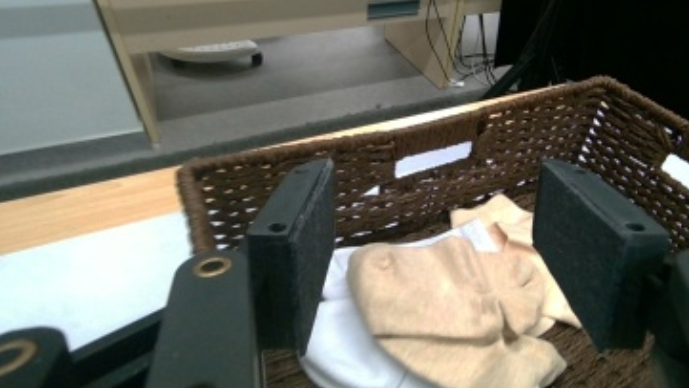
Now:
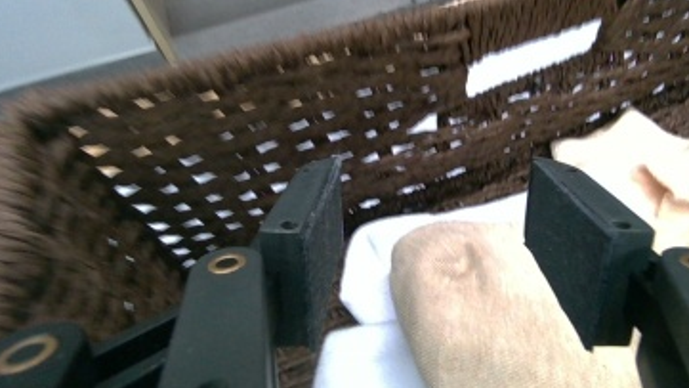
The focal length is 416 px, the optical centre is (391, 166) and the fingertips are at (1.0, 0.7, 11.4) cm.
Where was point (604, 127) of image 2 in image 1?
[482, 203]
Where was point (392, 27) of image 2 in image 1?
[357, 140]
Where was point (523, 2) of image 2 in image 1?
[423, 132]
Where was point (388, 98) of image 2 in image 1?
[352, 175]
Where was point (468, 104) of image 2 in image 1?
[396, 181]
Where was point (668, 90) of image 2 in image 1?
[527, 184]
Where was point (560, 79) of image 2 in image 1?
[449, 172]
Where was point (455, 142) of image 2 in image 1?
[388, 203]
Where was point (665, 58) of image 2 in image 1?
[514, 164]
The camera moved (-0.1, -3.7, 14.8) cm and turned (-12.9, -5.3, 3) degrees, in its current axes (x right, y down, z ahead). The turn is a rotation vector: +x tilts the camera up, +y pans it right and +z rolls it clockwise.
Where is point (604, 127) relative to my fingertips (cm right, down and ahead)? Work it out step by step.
In image 1: (482, 203)
Lens distortion: small
Without the rotation = (482, 203) rotated by (12.9, 5.3, -3) degrees = (524, 103)
Shift in x = 524 − 604 = -80 px
Pixels from centre = 524 − 391 = 133 px
Depth = (focal length × move right − pixels from centre × move ahead) ÷ shift = (416 × (-0.1) − 133 × 14.8) ÷ (-80) = (-41.6 − 1968.4) ÷ (-80) = -2010 ÷ (-80) = 25.1 cm
Right of the camera = (x − centre x) × depth ÷ focal length = (604 − 391) × 25.1 ÷ 416 = 12.9 cm
Down from the camera = (y − centre y) × depth ÷ focal length = (127 − 166) × 25.1 ÷ 416 = -2.4 cm
From the fingertips = (right, down, depth) − fingertips = (12.9, -2.4, 25.1) − (1.0, 0.7, 11.4) = (11.9, -3.1, 13.7) cm
Would the fingertips close on that exact spot? no
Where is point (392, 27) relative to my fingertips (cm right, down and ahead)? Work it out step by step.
In image 1: (357, 140)
Lens distortion: small
Without the rotation = (357, 140) rotated by (12.9, 5.3, -3) degrees = (391, 44)
Shift in y = 44 − 27 = 17 px
Pixels from centre = 44 − 166 = -122 px
Depth = (focal length × move down − pixels from centre × move ahead) ÷ shift = (416 × (-3.7) − (-122) × 14.8) ÷ 17 = (-1539.2 − (-1805.6)) ÷ 17 = 266.4 ÷ 17 = 15.7 cm
Right of the camera = (x − centre x) × depth ÷ focal length = (392 − 391) × 15.7 ÷ 416 = 0.0 cm
Down from the camera = (y − centre y) × depth ÷ focal length = (27 − 166) × 15.7 ÷ 416 = -5.2 cm
From the fingertips = (right, down, depth) − fingertips = (0.0, -5.2, 15.7) − (1.0, 0.7, 11.4) = (-1.0, -5.9, 4.3) cm
Would the fingertips close on that exact spot? no
